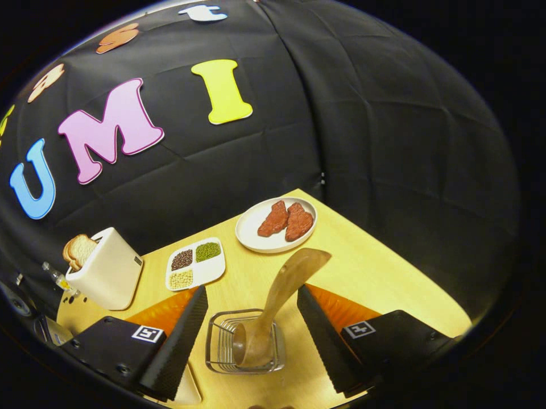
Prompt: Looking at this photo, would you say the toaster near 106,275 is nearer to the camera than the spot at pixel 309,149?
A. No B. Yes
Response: B

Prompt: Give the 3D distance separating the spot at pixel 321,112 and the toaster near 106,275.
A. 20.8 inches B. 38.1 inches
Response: B

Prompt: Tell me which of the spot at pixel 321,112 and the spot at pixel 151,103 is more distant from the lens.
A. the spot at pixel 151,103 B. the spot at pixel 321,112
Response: B

